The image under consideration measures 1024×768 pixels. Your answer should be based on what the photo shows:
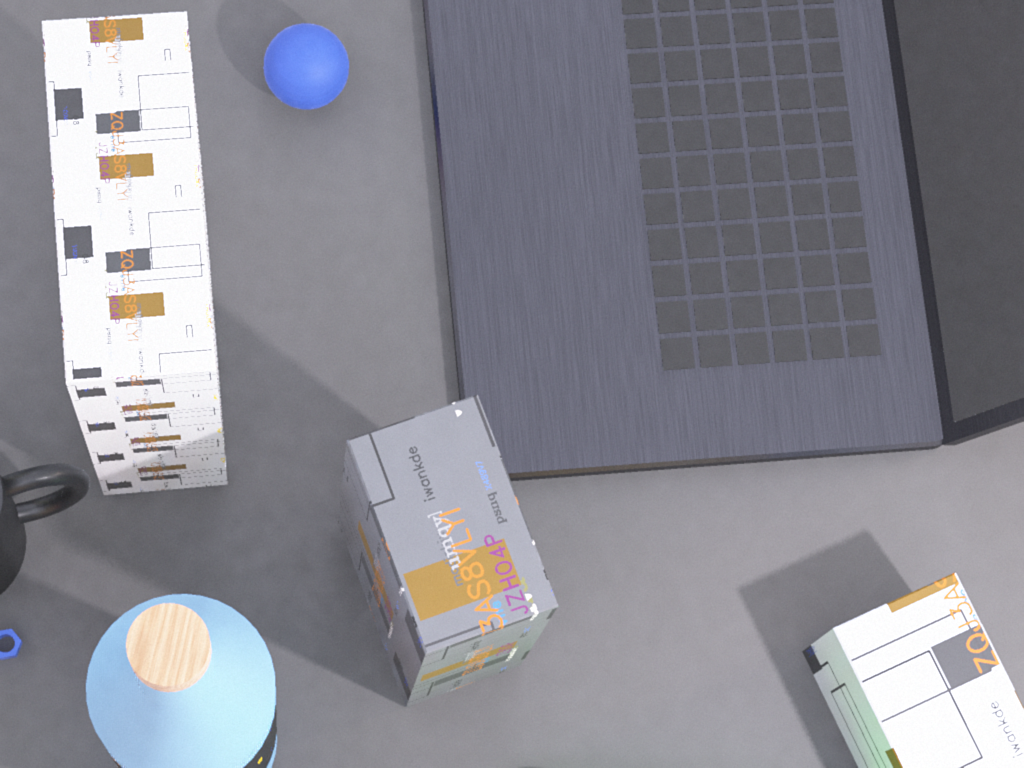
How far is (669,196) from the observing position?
1269 millimetres

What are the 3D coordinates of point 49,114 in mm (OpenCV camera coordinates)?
(-191, -111, 1035)

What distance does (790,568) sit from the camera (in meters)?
1.239

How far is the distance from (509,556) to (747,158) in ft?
1.052

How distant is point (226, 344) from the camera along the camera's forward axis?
4.077 feet

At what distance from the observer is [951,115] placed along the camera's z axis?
1.257m

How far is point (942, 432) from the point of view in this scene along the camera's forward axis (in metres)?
1.251

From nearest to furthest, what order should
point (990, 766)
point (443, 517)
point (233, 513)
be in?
1. point (443, 517)
2. point (990, 766)
3. point (233, 513)

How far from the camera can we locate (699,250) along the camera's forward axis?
1.263 metres

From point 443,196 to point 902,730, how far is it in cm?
34.9

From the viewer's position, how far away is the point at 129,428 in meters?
1.093

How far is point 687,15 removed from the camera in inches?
51.00

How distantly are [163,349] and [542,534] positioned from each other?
11.13 inches

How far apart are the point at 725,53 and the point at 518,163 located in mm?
124

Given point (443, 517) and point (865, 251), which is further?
point (865, 251)

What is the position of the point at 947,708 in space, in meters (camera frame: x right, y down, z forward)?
(0.200, 0.149, 1.153)

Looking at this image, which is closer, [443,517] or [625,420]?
[443,517]
